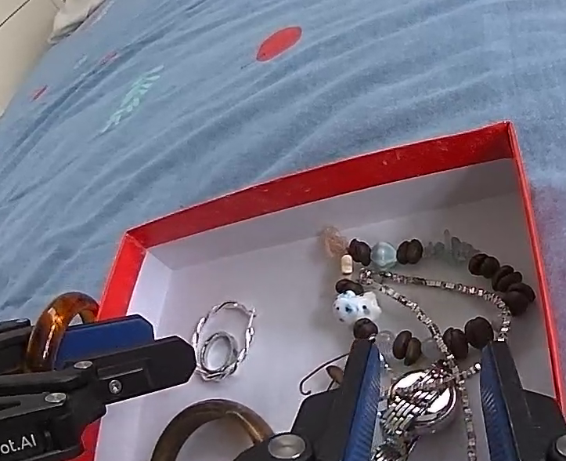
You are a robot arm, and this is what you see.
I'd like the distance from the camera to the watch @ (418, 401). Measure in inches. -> 5.7 inches.
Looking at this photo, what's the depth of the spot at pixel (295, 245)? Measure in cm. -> 23.0 centimeters.
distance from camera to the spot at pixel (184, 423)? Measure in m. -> 0.203 meters.
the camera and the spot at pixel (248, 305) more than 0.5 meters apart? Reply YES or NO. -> NO.
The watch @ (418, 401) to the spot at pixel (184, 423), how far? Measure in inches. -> 4.4 inches.
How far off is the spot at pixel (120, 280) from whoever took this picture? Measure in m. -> 0.247 meters.
